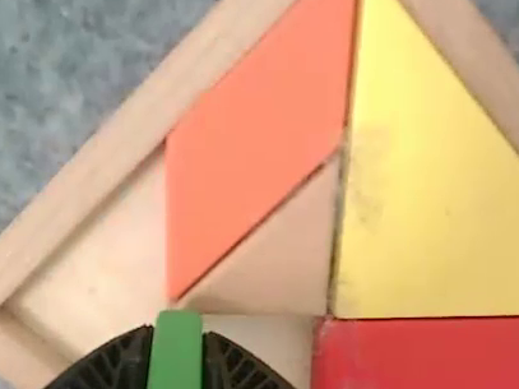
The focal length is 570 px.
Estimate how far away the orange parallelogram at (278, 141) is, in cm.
11.3
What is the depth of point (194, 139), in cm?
11.3
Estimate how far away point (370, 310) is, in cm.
12.5
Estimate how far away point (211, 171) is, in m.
0.115
